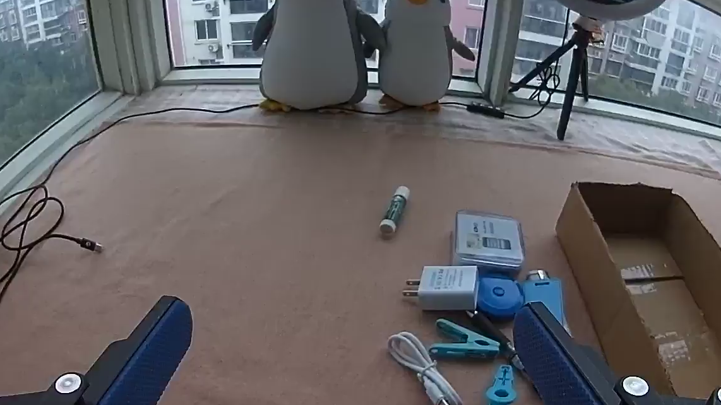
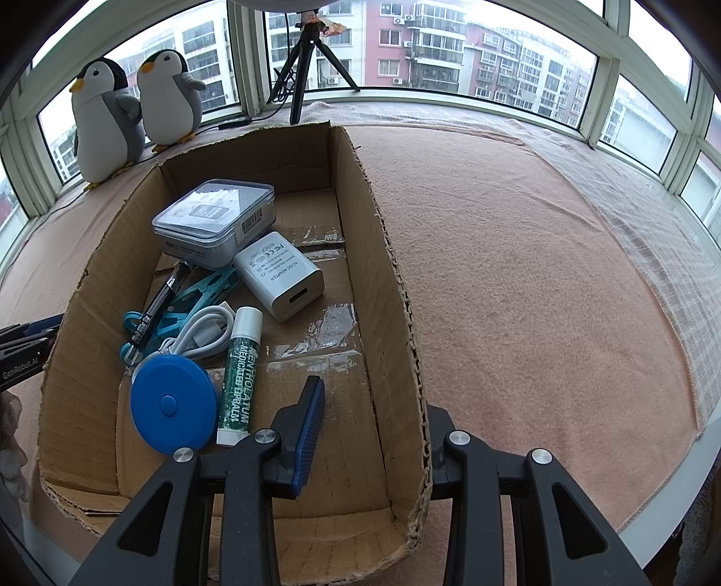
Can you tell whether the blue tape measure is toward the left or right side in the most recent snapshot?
Left

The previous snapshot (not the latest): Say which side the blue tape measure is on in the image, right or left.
Right

